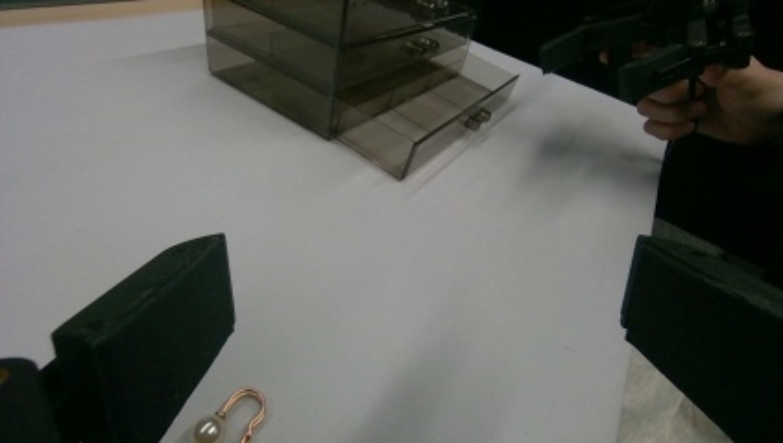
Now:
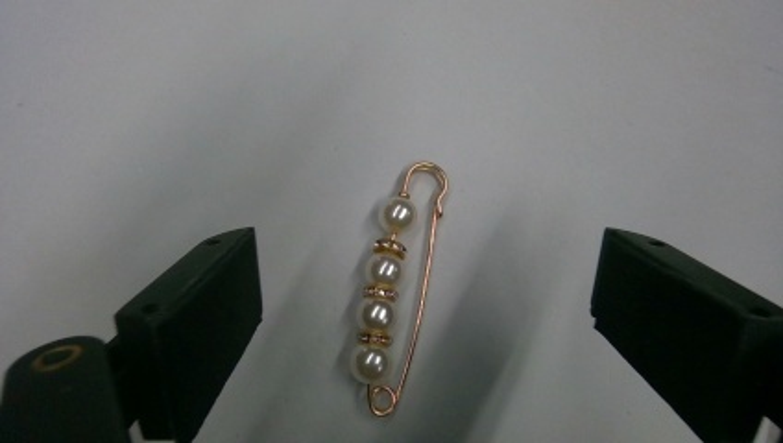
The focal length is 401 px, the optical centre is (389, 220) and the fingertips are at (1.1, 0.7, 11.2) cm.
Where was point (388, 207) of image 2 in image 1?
[199, 423]
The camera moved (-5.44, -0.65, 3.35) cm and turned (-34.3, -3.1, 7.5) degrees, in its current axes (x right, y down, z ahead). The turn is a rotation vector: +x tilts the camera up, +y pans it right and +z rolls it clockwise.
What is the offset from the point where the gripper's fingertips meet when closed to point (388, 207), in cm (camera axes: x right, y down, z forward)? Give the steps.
Same point in image 1: (199, 423)
Lens distortion: small
Without the rotation = (199, 423) rotated by (34.3, 3.1, -7.5) degrees = (254, 185)
Disparity in x = 254 - 388 = -134 px
Pixels from centre = 254 - 389 = -135 px
Depth = (focal length · move right - pixels from centre · move ahead) / disparity = (401 · (-5.44) - (-135) · 3.35) / (-134) = (-2181.44 - (-452.25)) / (-134) = -1729.19 / (-134) = 12.9 cm
Right of the camera = (x - centre x) · depth / focal length = (388 - 389) · 12.9 / 401 = 0.0 cm
Down from the camera = (y - centre y) · depth / focal length = (207 - 220) · 12.9 / 401 = -0.4 cm
From the fingertips = (right, down, depth) - fingertips = (0.0, -0.4, 12.9) - (1.1, 0.7, 11.2) = (-1.1, -1.1, 1.7) cm
Is that point where the fingertips would close? no
